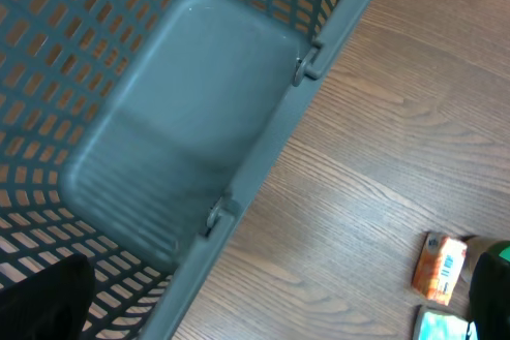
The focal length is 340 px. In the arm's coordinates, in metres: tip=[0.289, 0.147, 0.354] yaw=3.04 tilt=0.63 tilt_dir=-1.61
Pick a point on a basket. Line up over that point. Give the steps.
Basket: at (131, 76)
Spot straight below the gripper: (283, 226)
Offset right in the picture ≈ -0.210 m
Offset up in the picture ≈ 0.202 m
Picture right, in the arm's axes = (cos(yaw), sin(yaw)) = (cos(3.04), sin(3.04)) = (-0.995, 0.101)
Picture up, in the arm's axes = (-sin(yaw), cos(yaw)) = (-0.101, -0.995)
Move = offset right × picture right + offset up × picture up = -0.210 × (-0.995, 0.101) + 0.202 × (-0.101, -0.995) = (0.189, -0.222) m
Target = tip + move = (0.289, 0.147) + (0.189, -0.222) = (0.478, -0.075) m
Length of the move = √(0.189² + (-0.222)²) = 0.292 m
Lined up to begin with (within 0.02 m)? 0.292 ≥ 0.02, so no
